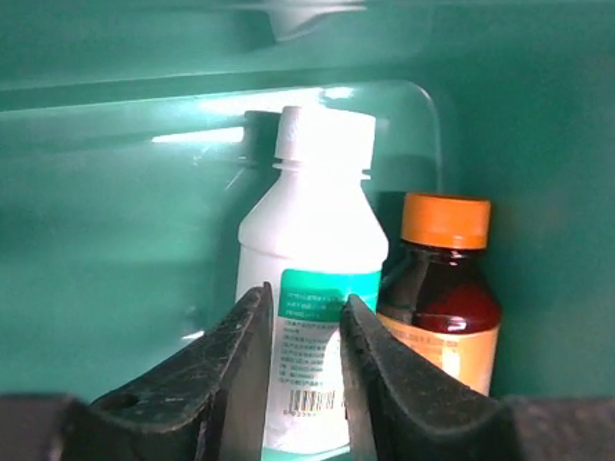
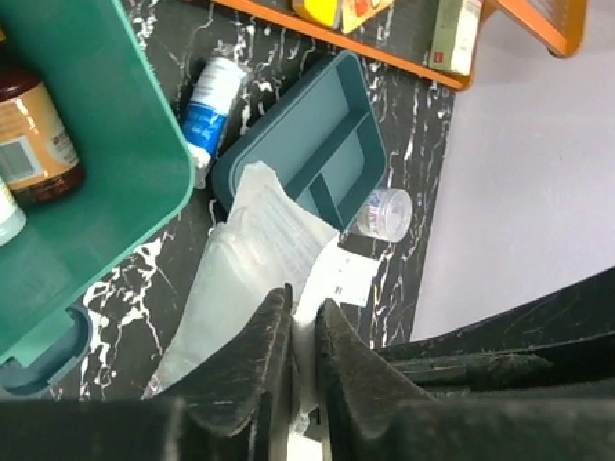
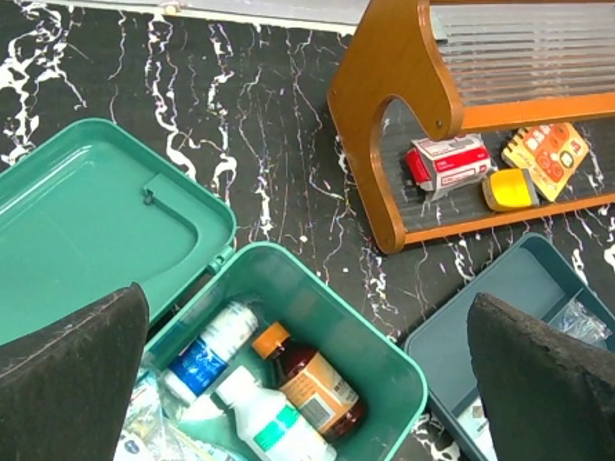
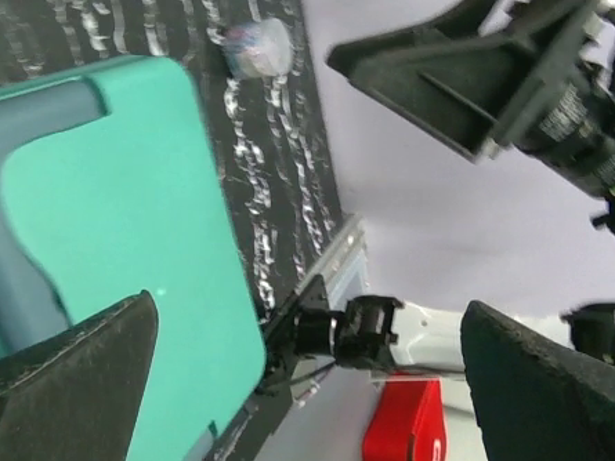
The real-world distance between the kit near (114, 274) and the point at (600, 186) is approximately 11.6 inches.
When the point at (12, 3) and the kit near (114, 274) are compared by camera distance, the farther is the point at (12, 3).
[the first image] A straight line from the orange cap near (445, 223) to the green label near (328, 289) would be 2.0 inches long.
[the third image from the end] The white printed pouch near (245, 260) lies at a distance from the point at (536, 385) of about 3.8 inches.
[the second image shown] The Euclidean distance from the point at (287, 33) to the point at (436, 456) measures 19.9 inches.
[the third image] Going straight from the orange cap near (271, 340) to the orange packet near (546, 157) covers 15.2 inches.
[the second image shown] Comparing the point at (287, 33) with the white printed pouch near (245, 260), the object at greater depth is the point at (287, 33).
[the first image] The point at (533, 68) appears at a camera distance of 6.0 inches.
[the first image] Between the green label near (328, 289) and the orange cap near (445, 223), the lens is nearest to the green label.
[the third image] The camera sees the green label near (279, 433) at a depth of 15.3 inches.
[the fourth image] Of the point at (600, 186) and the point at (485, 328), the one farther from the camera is the point at (600, 186).
